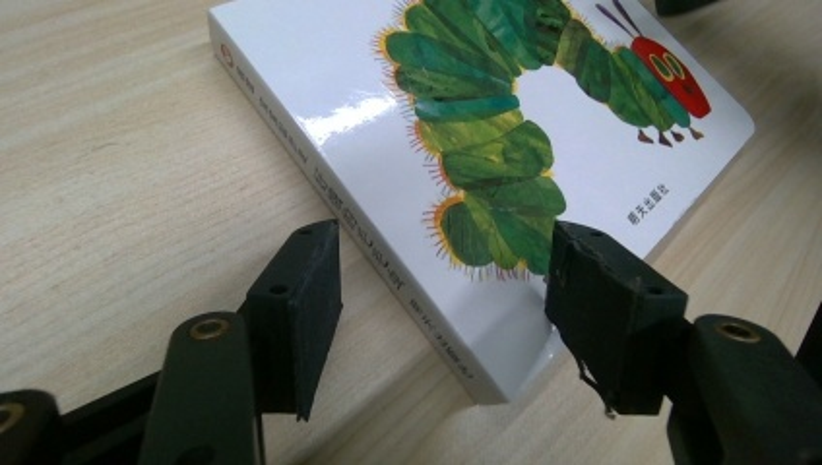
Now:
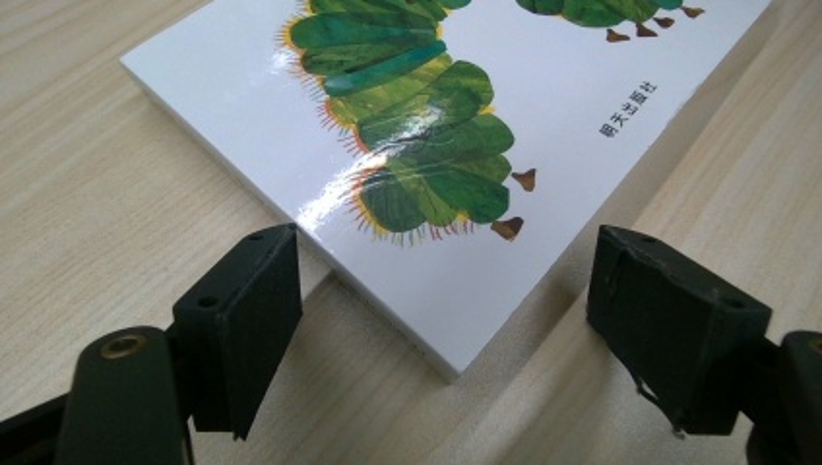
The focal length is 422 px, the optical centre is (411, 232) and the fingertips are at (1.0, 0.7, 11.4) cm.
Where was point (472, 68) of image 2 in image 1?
[538, 131]
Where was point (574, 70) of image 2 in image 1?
[612, 158]
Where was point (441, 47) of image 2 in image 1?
[515, 102]
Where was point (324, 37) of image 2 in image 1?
[417, 58]
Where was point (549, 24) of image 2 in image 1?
[598, 109]
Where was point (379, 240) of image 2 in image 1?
[453, 270]
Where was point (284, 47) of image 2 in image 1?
[379, 54]
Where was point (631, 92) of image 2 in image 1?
[651, 189]
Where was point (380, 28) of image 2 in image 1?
[466, 66]
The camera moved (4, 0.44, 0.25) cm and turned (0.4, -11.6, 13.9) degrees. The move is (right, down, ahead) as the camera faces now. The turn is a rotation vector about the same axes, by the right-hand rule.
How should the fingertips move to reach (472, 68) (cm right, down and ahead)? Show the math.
In image 1: (538, 131)
Lens distortion: small
Without the rotation = (538, 131) rotated by (-0.4, 11.6, -13.9) degrees = (606, 86)
Shift in x = 606 - 472 = 134 px
Pixels from centre = 606 - 411 = 195 px
Depth = (focal length · move right - pixels from centre · move ahead) / shift = (422 · 4 - 195 · 0.25) / 134 = (1688 - 48.75) / 134 = 1639.25 / 134 = 12.2 cm
Right of the camera = (x - centre x) · depth / focal length = (472 - 411) · 12.2 / 422 = 1.8 cm
Down from the camera = (y - centre y) · depth / focal length = (68 - 232) · 12.2 / 422 = -4.7 cm
Offset = (right, down, depth) - fingertips = (1.8, -4.7, 12.2) - (1.0, 0.7, 11.4) = (0.8, -5.4, 0.8) cm
Would closing now pinch that exact spot? no
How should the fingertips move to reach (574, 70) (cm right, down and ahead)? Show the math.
In image 1: (612, 158)
Lens distortion: small
Without the rotation = (612, 158) rotated by (-0.4, 11.6, -13.9) degrees = (700, 89)
Shift in x = 700 - 574 = 126 px
Pixels from centre = 700 - 411 = 289 px
Depth = (focal length · move right - pixels from centre · move ahead) / shift = (422 · 4 - 289 · 0.25) / 126 = (1688 - 72.25) / 126 = 1615.75 / 126 = 12.8 cm
Right of the camera = (x - centre x) · depth / focal length = (574 - 411) · 12.8 / 422 = 4.9 cm
Down from the camera = (y - centre y) · depth / focal length = (70 - 232) · 12.8 / 422 = -4.9 cm
Offset = (right, down, depth) - fingertips = (4.9, -4.9, 12.8) - (1.0, 0.7, 11.4) = (3.9, -5.6, 1.4) cm
Would closing now pinch that exact spot? no
